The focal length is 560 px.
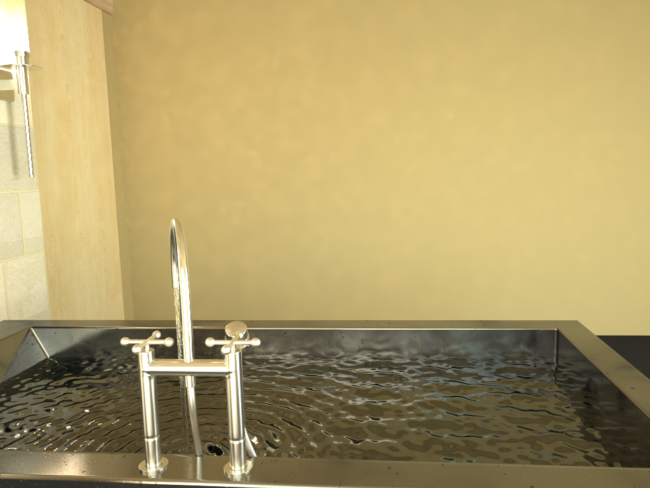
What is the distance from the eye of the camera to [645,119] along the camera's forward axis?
3.97 metres

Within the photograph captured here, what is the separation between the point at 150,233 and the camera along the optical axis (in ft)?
14.7

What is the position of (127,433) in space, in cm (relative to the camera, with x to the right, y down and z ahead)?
(-51, 51, 146)

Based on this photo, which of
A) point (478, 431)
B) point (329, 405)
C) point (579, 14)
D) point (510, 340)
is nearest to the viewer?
point (478, 431)

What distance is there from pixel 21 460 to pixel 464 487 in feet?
2.76

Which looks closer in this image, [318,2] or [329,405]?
[329,405]

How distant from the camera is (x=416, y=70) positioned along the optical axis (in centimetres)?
411

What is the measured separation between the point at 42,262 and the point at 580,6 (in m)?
3.81

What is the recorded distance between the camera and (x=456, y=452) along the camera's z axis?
1304mm

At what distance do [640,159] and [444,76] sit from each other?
4.98ft

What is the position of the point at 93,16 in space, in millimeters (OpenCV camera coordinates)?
(-1655, -1566, 4025)

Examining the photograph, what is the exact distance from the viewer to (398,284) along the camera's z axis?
431cm

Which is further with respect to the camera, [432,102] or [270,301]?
[270,301]

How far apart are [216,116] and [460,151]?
186cm

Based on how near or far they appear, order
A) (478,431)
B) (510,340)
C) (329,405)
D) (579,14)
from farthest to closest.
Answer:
(579,14) → (510,340) → (329,405) → (478,431)

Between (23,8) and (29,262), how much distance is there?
118 cm

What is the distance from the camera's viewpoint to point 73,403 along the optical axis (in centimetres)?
165

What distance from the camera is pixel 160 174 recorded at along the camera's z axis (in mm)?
4423

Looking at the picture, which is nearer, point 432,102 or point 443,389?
point 443,389

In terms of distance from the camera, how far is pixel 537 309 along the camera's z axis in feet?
13.8

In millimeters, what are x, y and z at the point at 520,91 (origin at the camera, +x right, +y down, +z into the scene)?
(1403, -1036, 4046)

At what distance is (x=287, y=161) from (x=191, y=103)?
865 millimetres

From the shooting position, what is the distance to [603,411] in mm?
1460
